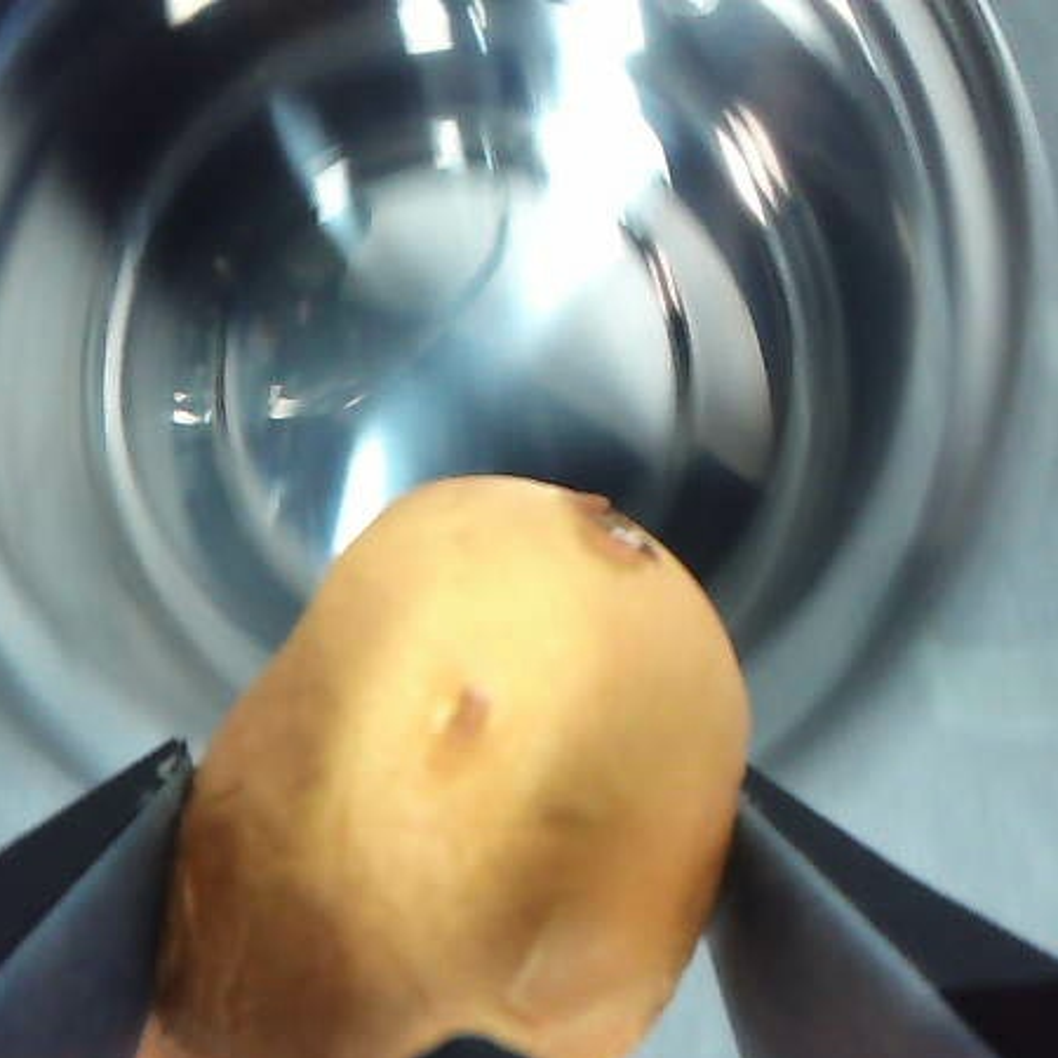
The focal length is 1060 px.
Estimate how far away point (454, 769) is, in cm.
8.9
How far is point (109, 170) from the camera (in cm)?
26.9
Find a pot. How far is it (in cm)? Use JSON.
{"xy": [438, 309], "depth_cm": 30.9}
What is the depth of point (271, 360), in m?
0.313
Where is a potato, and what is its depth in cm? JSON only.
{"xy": [461, 779], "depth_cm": 8.9}
